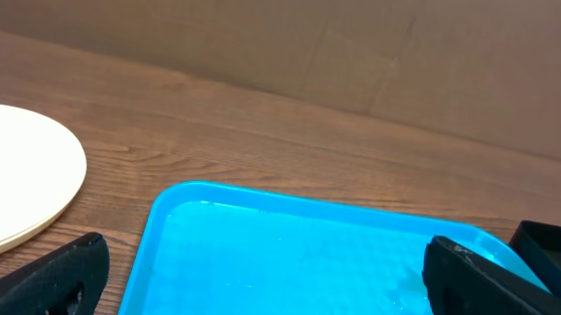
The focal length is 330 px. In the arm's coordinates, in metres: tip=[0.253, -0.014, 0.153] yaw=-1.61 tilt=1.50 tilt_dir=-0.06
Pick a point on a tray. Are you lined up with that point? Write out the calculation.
Tray: pixel (250, 251)
Going straight down, the gripper lands: below the image
Gap right in the image ≈ 0.032 m
Gap up in the image ≈ 0.136 m
Image right, in the arm's axes = (cos(yaw), sin(yaw)) = (cos(-1.61), sin(-1.61)) = (-0.039, -0.999)
Image up, in the arm's axes = (-sin(yaw), cos(yaw)) = (0.999, -0.039)
Move = gap right × image right + gap up × image up = 0.032 × (-0.039, -0.999) + 0.136 × (0.999, -0.039) = (0.135, -0.037) m
Goal = tip + move = (0.253, -0.014) + (0.135, -0.037) = (0.388, -0.051) m
Distance to move = √(0.135² + (-0.037)²) = 0.140 m
Lined up (within 0.02 m)? 0.140 ≥ 0.02, so no
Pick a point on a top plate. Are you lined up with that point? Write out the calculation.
Top plate: pixel (13, 153)
Going straight down, the gripper lands: below the image
Gap right in the image ≈ -0.208 m
Gap up in the image ≈ 0.196 m
Image right, in the arm's axes = (cos(yaw), sin(yaw)) = (cos(-1.61), sin(-1.61)) = (-0.039, -0.999)
Image up, in the arm's axes = (-sin(yaw), cos(yaw)) = (0.999, -0.039)
Move = gap right × image right + gap up × image up = -0.208 × (-0.039, -0.999) + 0.196 × (0.999, -0.039) = (0.204, 0.200) m
Goal = tip + move = (0.253, -0.014) + (0.204, 0.200) = (0.457, 0.186) m
Distance to move = √(0.204² + 0.200²) = 0.286 m
Lined up (within 0.02 m)? 0.286 ≥ 0.02, so no
